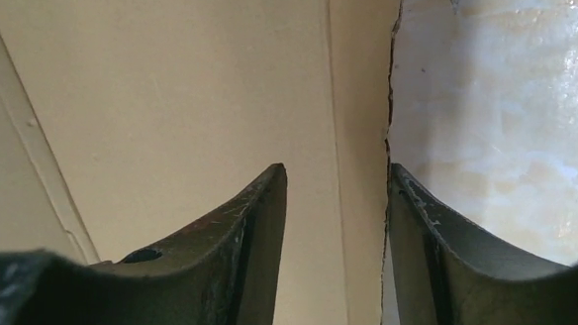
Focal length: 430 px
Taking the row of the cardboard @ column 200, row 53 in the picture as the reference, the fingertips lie below it.
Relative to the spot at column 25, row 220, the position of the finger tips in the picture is higher.
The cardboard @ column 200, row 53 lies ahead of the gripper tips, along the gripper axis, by 6.2 centimetres.
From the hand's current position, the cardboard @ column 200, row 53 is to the left.
